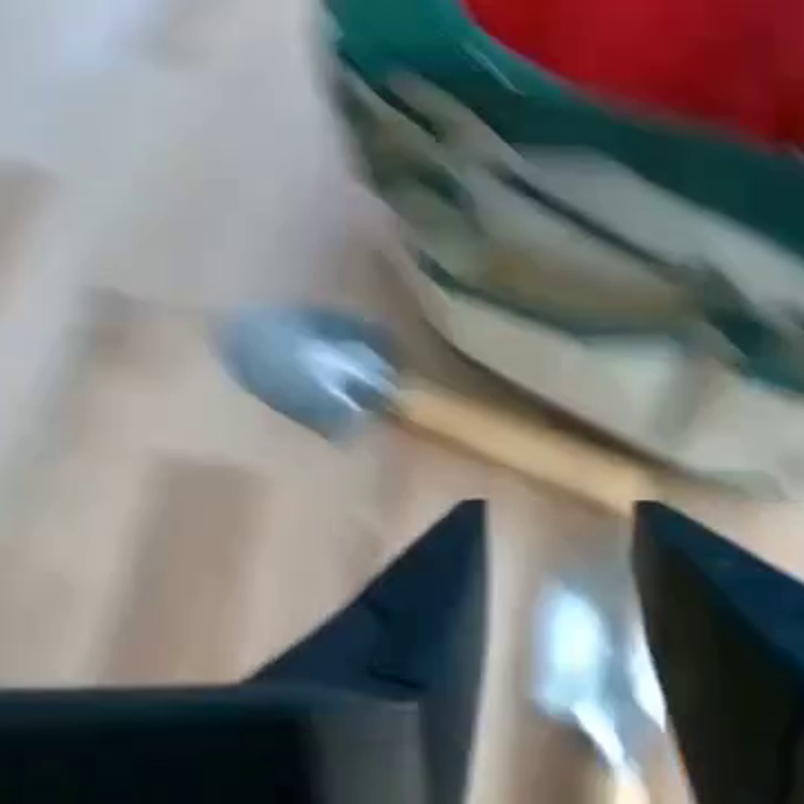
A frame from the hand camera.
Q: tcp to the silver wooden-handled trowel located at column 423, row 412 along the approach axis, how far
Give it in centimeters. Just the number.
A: 15
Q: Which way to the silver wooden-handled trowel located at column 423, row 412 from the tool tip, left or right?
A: left
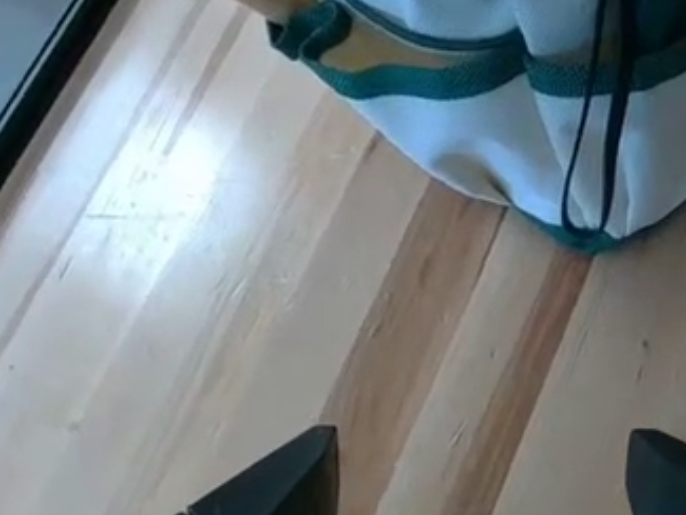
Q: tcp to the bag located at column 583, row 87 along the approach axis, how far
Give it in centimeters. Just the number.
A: 10
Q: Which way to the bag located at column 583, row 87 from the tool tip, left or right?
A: right
